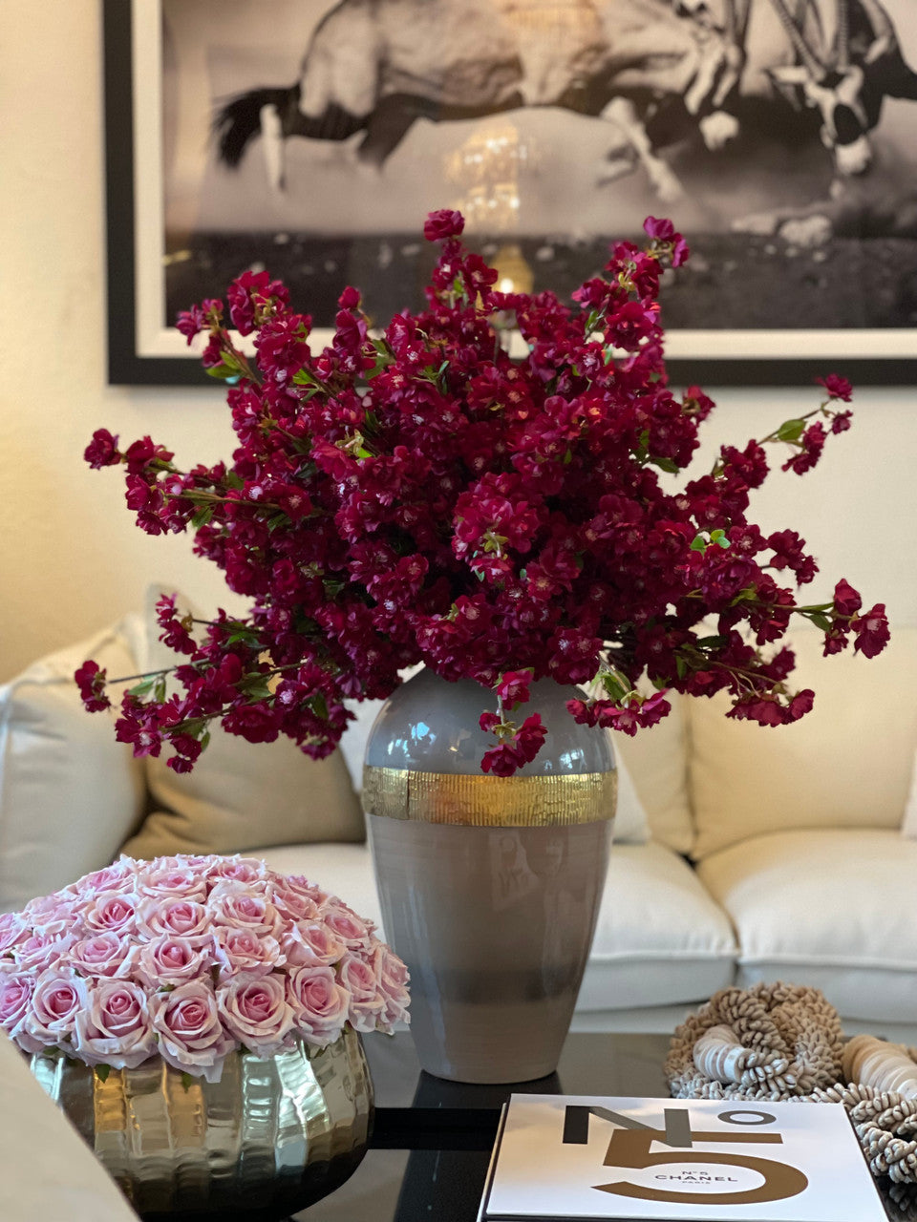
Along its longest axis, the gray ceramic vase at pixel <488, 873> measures 0.38 metres.
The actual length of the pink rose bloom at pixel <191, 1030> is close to 0.08 metres.
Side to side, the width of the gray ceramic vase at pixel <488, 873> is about 0.22 metres.
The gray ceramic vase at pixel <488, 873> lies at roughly 1.90 metres from the camera.
